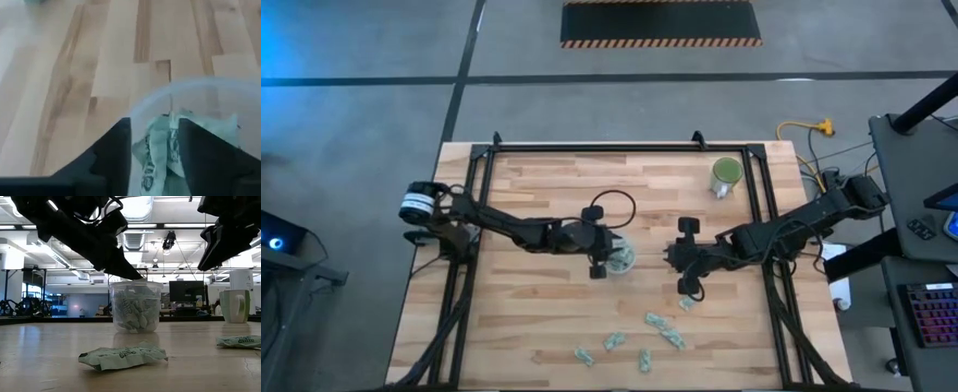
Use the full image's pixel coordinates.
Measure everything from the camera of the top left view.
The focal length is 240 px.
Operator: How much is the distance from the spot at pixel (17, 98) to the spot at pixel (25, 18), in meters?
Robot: About 0.163 m
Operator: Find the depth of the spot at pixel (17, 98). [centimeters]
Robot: About 28.3 cm
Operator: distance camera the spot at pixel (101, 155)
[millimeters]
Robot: About 70 mm
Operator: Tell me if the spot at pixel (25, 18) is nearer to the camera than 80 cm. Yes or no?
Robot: Yes
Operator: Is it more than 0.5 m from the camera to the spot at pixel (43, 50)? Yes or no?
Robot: No
